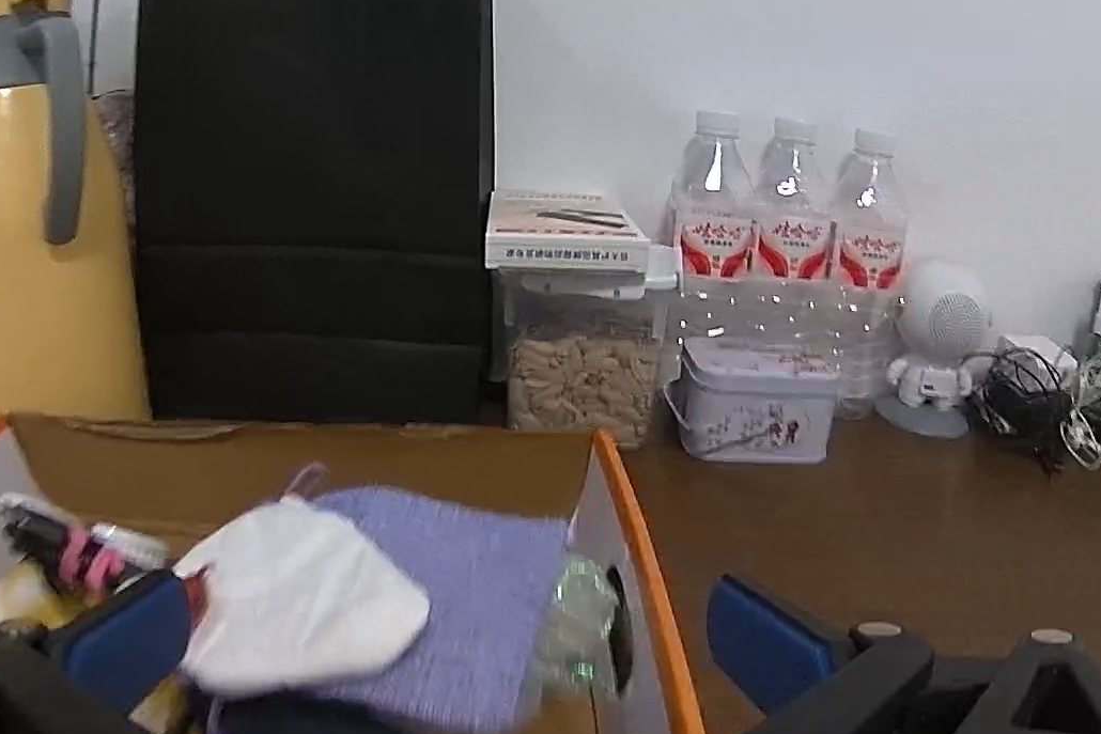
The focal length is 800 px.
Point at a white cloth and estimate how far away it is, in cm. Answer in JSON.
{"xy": [304, 600], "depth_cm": 24.5}
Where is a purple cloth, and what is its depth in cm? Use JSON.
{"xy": [489, 572], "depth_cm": 27.3}
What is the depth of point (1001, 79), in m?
0.509
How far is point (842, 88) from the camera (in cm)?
53.9
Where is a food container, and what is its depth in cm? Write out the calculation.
Position in the image: (584, 336)
Edges: (508, 354), (662, 344)
Size in the image = √((662 - 508)² + (354 - 344)²) = 154 px
Real size ≈ 10.2 cm
Depth = focal length · real size / size in the image = 800 · 10.2 / 154 = 53.0 cm
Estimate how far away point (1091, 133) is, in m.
0.505
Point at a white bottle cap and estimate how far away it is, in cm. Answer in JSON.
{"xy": [714, 123], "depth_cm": 53.6}
